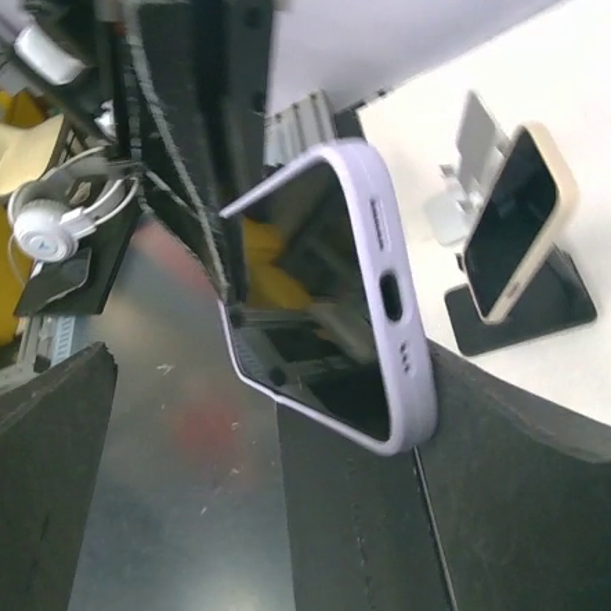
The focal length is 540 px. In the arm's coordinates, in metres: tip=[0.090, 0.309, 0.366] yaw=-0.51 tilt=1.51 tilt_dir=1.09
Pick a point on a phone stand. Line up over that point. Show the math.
Phone stand: at (481, 144)
Where the gripper would land: (499, 549)
Error right in the image ≈ 0.077 m (measured parallel to the ground, though from here the point appears left of the landing spot)
Error up in the image ≈ 0.302 m
Image right, in the arm's axes = (cos(yaw), sin(yaw)) = (cos(-0.51), sin(-0.51)) = (0.873, -0.488)
Image up, in the arm's axes = (-sin(yaw), cos(yaw)) = (0.488, 0.873)
Move = error right × image right + error up × image up = 0.077 × (0.873, -0.488) + 0.302 × (0.488, 0.873) = (0.215, 0.226) m
Target = tip + move = (0.090, 0.309) + (0.215, 0.226) = (0.305, 0.535) m
Length of the move = √(0.215² + 0.226²) = 0.312 m
Lined up to begin with (within 0.02 m)? 0.312 ≥ 0.02, so no
